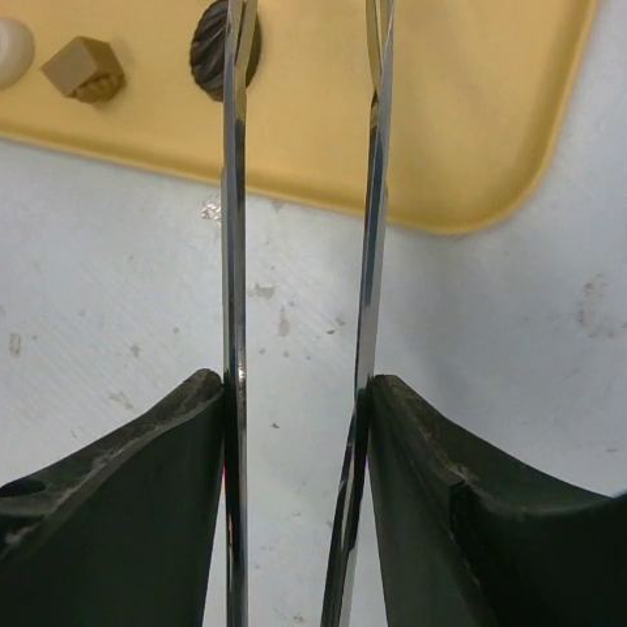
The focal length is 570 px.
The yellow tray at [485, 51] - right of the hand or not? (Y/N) Y
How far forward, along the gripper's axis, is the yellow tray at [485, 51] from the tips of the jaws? approximately 0.114 m
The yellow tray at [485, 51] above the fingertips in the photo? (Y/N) Y
